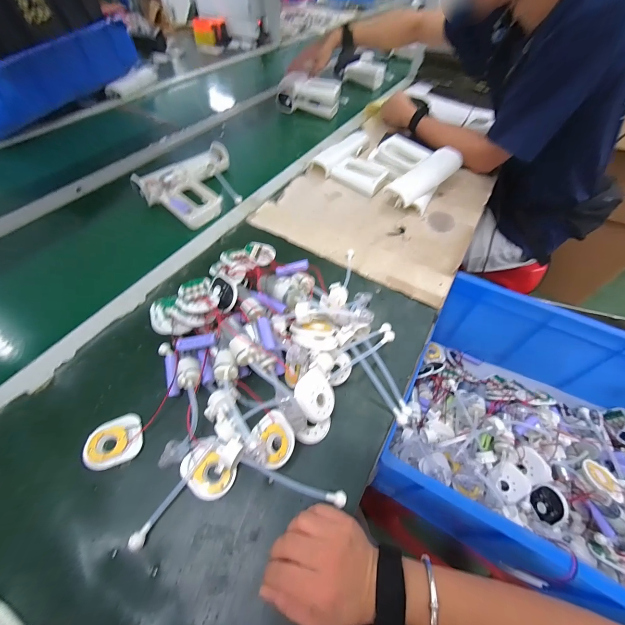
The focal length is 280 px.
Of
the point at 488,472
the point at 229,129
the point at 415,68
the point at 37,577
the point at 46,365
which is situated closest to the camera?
the point at 37,577

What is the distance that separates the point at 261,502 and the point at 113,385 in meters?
0.239

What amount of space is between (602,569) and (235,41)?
77.21 inches

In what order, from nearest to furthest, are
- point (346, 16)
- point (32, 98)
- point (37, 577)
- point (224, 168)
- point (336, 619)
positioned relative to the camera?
point (336, 619), point (37, 577), point (224, 168), point (32, 98), point (346, 16)

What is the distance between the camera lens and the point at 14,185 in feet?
2.531

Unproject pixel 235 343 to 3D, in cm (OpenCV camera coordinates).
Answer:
(-9.1, 3.6, 33.8)

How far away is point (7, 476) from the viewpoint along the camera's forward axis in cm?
30.3

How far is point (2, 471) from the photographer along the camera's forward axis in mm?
305

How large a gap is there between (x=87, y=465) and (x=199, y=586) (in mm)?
169

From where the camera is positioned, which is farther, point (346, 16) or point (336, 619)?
point (346, 16)

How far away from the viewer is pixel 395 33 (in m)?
0.820

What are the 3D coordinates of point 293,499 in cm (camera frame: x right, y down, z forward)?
(-2.1, 20.3, 30.9)

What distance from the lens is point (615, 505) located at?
1.314 ft

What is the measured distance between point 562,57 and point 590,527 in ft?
2.460

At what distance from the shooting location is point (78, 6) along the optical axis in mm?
837

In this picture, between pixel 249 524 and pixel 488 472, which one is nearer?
pixel 249 524

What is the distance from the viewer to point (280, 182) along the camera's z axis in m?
0.652

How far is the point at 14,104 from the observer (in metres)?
0.722

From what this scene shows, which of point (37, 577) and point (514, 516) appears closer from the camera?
point (37, 577)

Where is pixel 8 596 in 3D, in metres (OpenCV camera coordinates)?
(-0.268, 0.251, 0.251)

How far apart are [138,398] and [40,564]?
0.162m

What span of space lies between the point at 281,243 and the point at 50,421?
0.414m

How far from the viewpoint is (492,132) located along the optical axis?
624 millimetres
